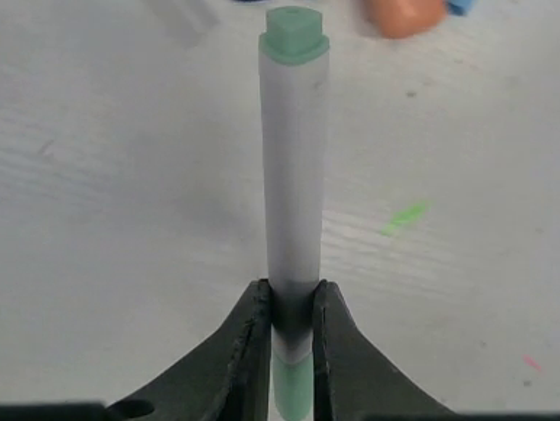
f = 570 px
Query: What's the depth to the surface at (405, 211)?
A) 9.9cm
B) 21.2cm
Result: B
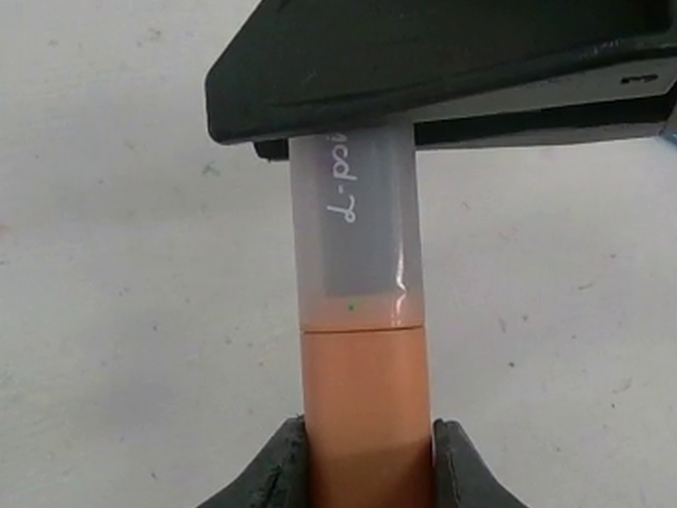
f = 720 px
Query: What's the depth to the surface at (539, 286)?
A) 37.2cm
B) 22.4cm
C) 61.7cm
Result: A
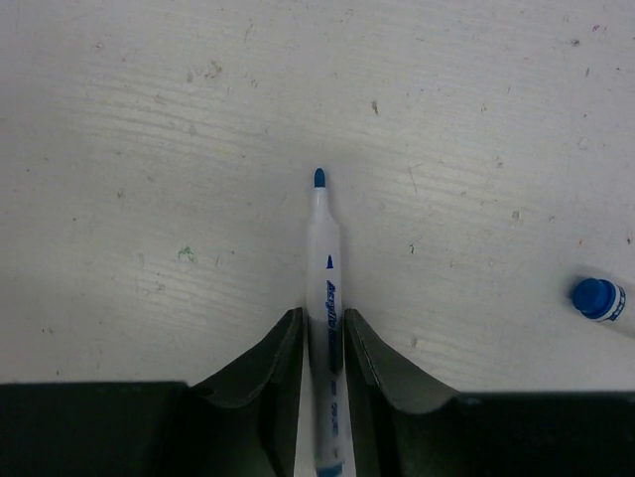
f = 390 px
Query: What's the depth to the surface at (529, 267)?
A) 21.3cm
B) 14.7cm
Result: B
